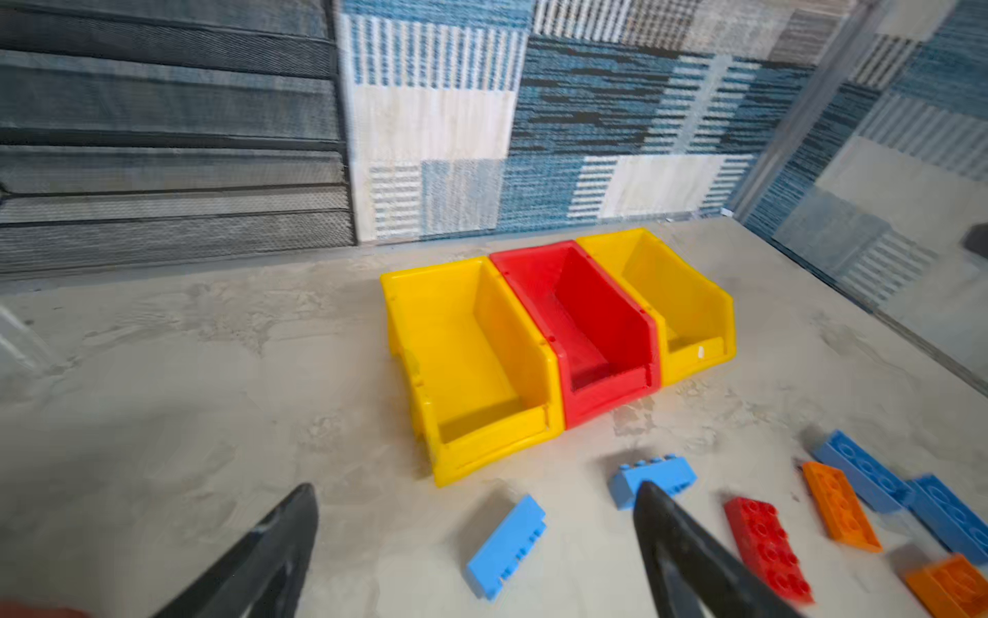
Sliding the blue brick at 499,556 toward the orange brick at 839,505? Push it left or right, as the camera sees it?
[a] left [b] right
b
Viewed from the camera, which direction does the blue brick at 499,556 move if it trades places with the orange brick at 839,505: right or left?
[a] right [b] left
a
